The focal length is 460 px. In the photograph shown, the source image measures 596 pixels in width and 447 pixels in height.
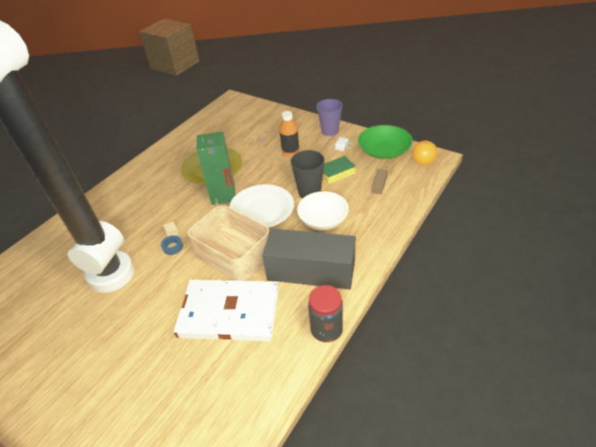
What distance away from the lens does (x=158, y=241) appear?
1214 mm

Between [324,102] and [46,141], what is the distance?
2.836ft

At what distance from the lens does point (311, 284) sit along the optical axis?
3.513ft

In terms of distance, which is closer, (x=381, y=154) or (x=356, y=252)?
(x=356, y=252)

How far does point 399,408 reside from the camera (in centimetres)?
161.7

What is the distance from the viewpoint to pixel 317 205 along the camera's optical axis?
4.097 ft

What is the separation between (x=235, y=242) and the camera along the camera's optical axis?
3.896ft

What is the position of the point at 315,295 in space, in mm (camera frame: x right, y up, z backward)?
(35, -142, -915)

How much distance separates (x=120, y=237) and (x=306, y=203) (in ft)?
1.539

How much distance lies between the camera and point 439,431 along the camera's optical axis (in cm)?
155.3

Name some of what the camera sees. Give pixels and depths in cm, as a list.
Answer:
- cup (329, 119): 144.7 cm
- plate (264, 204): 128.2 cm
- sponge (338, 169): 133.0 cm
- box (309, 258): 101.2 cm

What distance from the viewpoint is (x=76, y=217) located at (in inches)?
38.02

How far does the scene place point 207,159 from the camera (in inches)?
47.03

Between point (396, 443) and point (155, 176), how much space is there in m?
1.163

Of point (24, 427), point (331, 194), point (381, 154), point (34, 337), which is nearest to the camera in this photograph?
point (24, 427)

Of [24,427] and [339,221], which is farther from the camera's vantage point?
[339,221]

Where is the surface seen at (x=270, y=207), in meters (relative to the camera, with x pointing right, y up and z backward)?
(-0.074, 0.044, -1.272)

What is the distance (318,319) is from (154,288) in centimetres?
42.9
